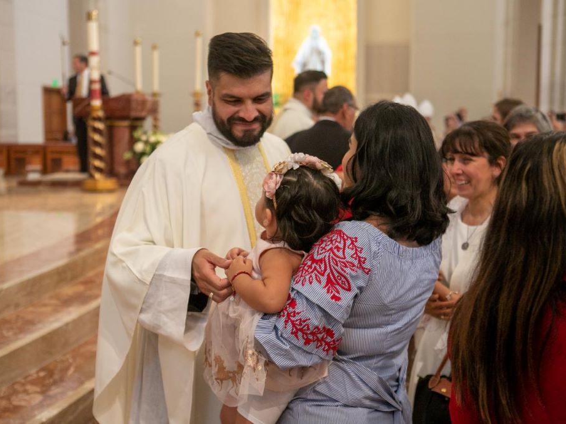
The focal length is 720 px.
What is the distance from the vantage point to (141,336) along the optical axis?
9.00 ft

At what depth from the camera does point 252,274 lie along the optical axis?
2068mm

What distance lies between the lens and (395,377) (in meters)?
2.09

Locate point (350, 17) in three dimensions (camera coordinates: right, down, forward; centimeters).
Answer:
(148, -430, 1580)

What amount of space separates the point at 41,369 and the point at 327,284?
2.80m

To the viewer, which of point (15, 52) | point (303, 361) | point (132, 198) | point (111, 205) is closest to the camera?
point (303, 361)

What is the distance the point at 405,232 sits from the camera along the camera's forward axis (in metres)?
1.94

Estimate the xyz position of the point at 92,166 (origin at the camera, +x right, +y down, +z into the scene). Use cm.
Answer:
(-250, -60, 943)

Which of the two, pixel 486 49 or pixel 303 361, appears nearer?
pixel 303 361

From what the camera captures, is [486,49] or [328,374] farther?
[486,49]

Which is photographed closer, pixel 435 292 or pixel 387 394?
pixel 387 394

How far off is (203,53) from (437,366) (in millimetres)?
12264

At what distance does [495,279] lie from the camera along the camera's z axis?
1.55 m

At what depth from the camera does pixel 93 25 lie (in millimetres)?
8888

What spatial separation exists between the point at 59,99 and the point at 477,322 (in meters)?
16.0

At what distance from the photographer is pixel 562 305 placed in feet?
4.79

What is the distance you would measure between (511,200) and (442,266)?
5.22 feet

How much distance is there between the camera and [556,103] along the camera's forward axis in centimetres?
1184

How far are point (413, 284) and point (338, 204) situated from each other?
301 millimetres

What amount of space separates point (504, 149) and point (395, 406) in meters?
1.44

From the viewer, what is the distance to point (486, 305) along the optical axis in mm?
1547

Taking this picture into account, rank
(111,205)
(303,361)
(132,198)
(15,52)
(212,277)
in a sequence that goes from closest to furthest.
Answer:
(303,361) < (212,277) < (132,198) < (111,205) < (15,52)

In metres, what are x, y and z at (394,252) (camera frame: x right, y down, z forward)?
(0.30, 0.11, 1.90)
